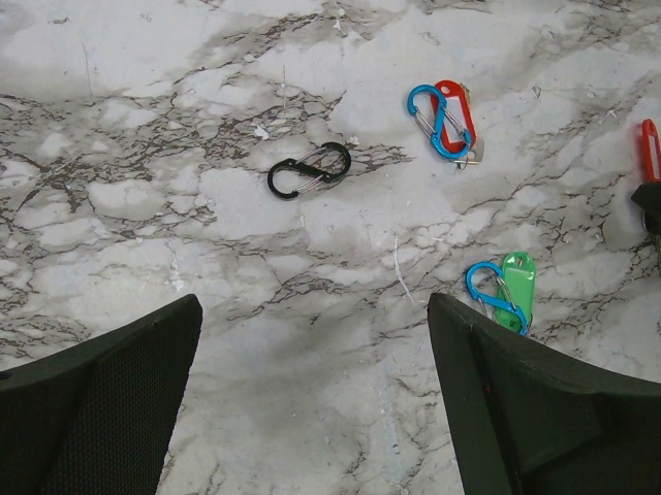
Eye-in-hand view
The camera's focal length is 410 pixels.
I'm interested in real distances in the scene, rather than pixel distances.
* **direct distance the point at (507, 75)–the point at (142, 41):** 23 centimetres.
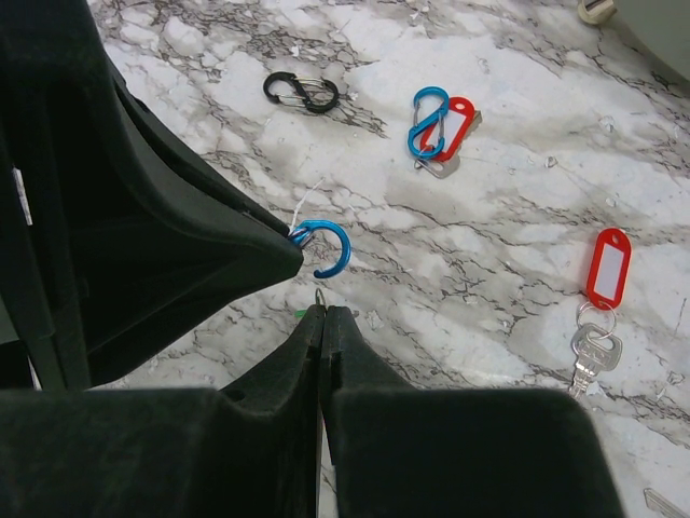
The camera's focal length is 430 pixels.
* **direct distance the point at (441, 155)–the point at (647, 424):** 18 centimetres.
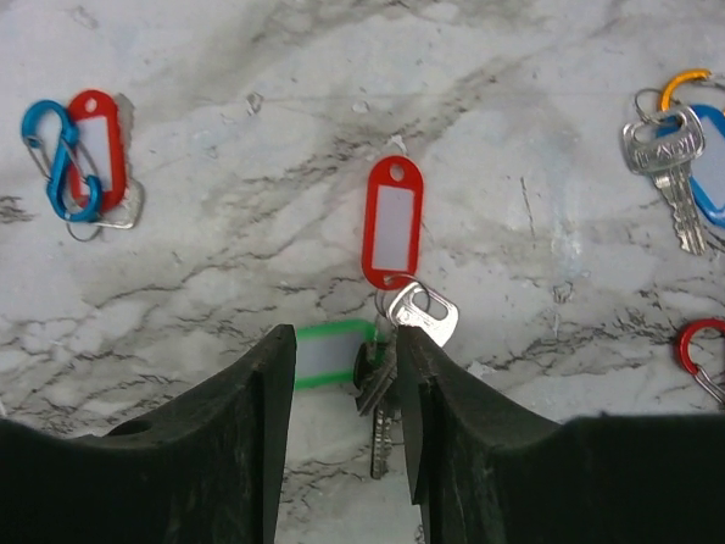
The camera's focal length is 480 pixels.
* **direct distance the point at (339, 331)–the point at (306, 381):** 2 centimetres.
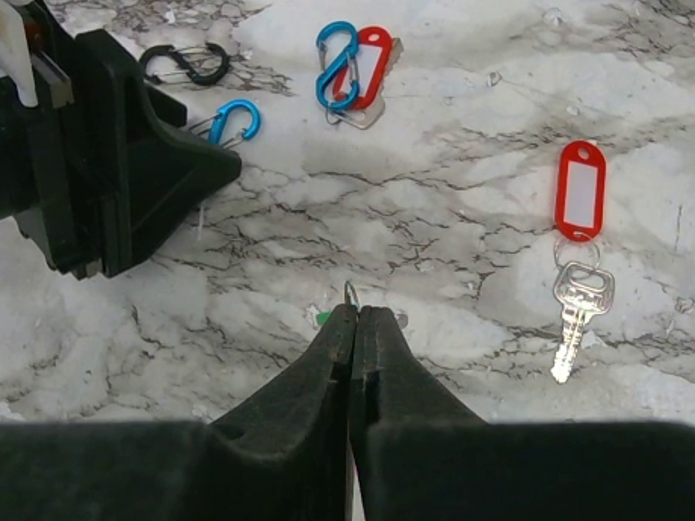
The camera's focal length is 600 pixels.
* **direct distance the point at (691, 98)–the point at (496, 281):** 13 centimetres.
